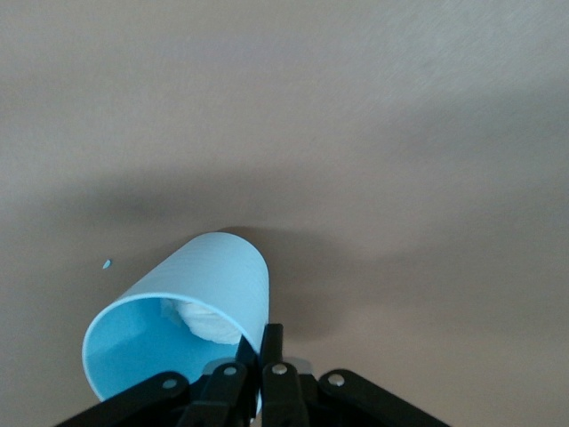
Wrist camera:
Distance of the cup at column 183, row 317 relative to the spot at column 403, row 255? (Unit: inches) 5 inches
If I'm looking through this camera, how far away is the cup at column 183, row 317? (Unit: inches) 8 inches
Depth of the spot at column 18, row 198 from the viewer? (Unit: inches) 9 inches
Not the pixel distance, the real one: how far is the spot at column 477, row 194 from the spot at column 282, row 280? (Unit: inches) 5 inches
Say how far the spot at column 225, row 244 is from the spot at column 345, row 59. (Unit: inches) 5 inches
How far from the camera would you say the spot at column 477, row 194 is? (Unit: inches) 8 inches
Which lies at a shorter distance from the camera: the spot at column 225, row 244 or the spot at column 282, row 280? the spot at column 225, row 244
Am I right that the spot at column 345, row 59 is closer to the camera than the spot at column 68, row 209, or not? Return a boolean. true
